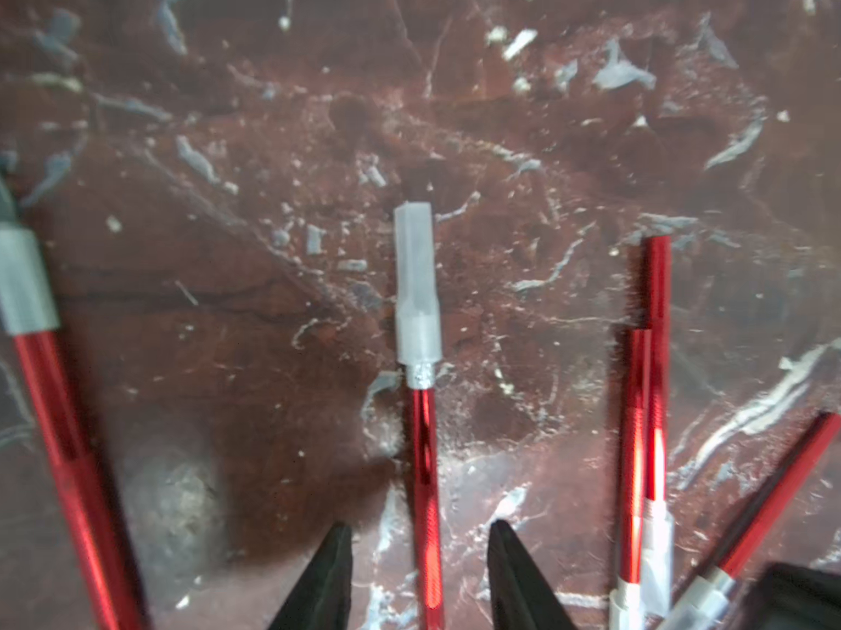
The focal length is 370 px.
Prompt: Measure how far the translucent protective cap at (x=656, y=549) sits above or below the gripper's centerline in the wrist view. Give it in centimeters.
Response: That's 5.0 centimetres down, gripper frame.

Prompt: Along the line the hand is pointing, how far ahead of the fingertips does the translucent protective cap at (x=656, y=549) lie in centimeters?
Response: Estimated 3.0 centimetres.

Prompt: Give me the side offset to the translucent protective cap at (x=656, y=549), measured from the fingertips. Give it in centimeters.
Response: I'd say 9.4 centimetres right.

